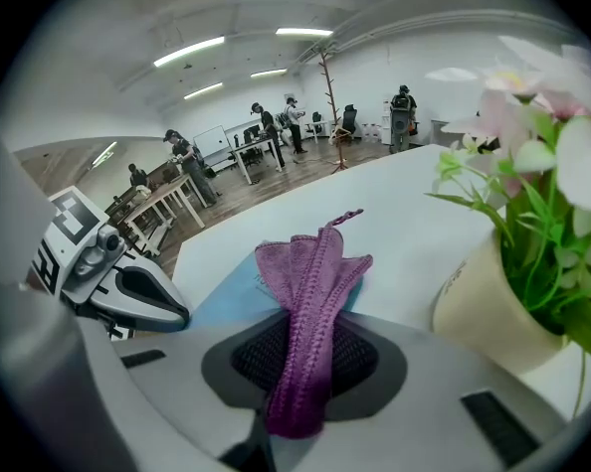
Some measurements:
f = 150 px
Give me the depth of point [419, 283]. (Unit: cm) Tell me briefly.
Somewhere near 12.1 cm.

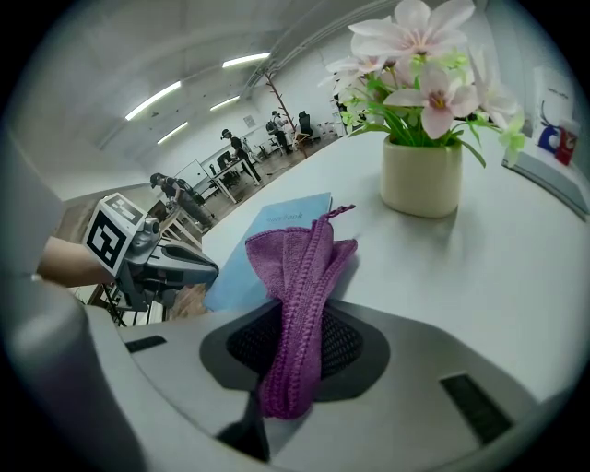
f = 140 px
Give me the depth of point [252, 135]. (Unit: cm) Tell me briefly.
Somewhere near 494.1 cm.

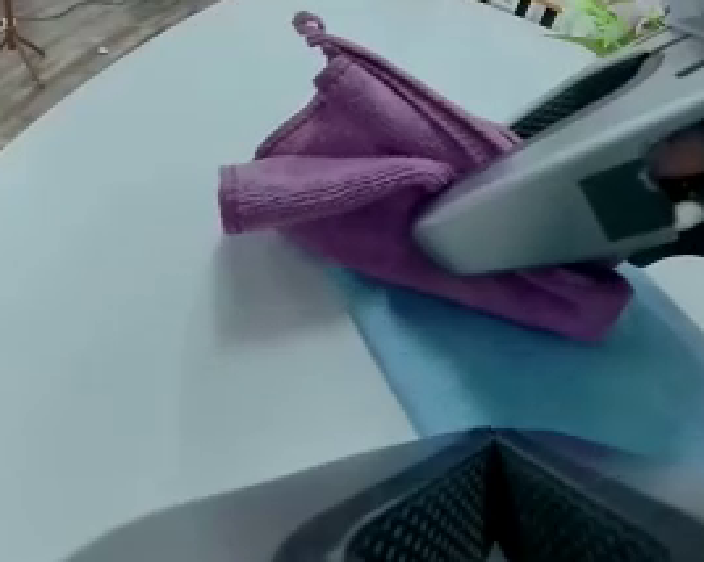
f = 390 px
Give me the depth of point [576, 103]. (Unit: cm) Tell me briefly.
Somewhere near 11.7 cm.

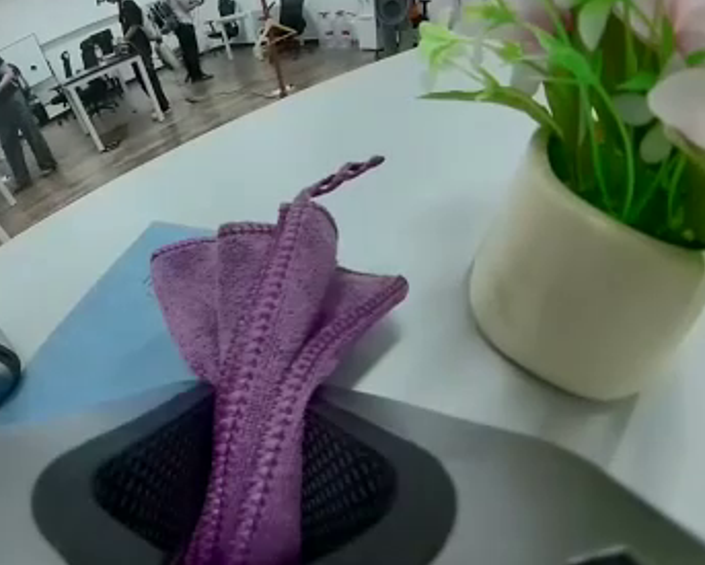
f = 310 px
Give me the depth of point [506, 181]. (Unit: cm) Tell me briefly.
Somewhere near 24.0 cm.

